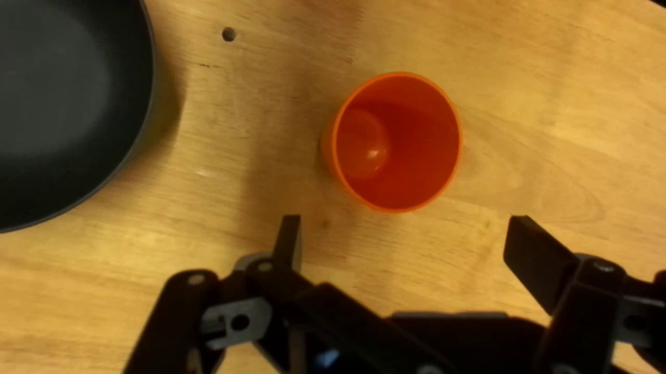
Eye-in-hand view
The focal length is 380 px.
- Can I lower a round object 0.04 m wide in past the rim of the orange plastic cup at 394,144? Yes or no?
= Yes.
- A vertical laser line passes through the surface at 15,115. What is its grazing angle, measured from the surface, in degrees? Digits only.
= 90
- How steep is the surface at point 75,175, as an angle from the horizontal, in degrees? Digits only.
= 63
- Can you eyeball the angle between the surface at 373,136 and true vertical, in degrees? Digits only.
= 89
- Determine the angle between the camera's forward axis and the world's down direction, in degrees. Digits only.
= 14
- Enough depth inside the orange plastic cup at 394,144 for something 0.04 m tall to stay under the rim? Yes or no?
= Yes.
